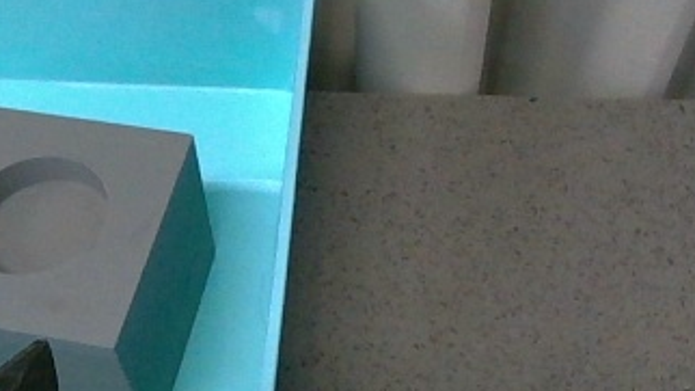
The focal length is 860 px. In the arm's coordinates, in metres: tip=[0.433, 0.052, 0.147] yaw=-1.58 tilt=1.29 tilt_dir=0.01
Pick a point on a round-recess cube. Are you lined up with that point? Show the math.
Round-recess cube: at (39, 271)
Where the gripper would land if lowered vertically: below the picture
Gap right in the picture ~ -0.112 m
Gap up in the picture ~ 0.124 m
Picture right, in the arm's axes = (cos(yaw), sin(yaw)) = (cos(-1.58), sin(-1.58)) = (-0.009, -1.000)
Picture up, in the arm's axes = (-sin(yaw), cos(yaw)) = (1.000, -0.009)
Move = gap right * picture right + gap up * picture up = -0.112 * (-0.009, -1.000) + 0.124 * (1.000, -0.009) = (0.125, 0.111) m
Target = tip + move = (0.433, 0.052) + (0.125, 0.111) = (0.558, 0.163) m
Distance to move = sqrt(0.125**2 + 0.111**2) = 0.167 m
Lined up (within 0.02 m)? 0.167 >= 0.02, so no
